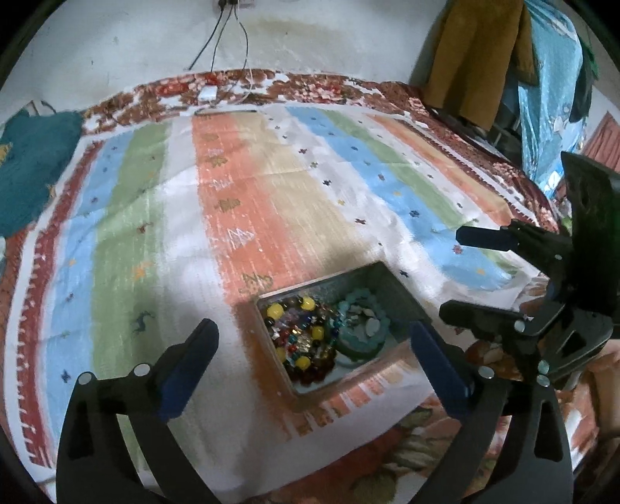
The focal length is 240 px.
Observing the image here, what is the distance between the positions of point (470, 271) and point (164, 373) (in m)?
0.42

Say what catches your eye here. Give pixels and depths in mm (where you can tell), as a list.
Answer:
- striped cloth [271,217]: 350 mm
- pale green bracelet [362,332]
- beaded bracelet [306,341]
- jewelry tin [372,277]: 258 mm

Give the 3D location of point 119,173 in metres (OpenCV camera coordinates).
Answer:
(-0.417, -0.176, 0.358)

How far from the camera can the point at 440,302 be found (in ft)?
0.93

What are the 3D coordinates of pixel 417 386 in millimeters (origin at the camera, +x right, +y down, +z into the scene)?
(109, 137, 206)

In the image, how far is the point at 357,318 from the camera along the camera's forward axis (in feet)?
0.87

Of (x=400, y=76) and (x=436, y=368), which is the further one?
(x=400, y=76)

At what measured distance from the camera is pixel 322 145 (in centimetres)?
52.5

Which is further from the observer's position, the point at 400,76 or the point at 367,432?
the point at 400,76

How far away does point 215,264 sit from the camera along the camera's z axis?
0.28 metres

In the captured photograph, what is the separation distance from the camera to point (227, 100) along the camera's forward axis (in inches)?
26.51

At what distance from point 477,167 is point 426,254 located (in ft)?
2.36

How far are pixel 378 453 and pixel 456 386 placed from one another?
0.16 metres

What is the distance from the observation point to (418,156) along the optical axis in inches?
25.60

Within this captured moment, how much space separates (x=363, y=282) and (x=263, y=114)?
626mm

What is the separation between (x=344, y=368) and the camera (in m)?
0.22

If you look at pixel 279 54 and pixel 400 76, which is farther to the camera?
pixel 400 76

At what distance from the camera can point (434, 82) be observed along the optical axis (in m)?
0.93
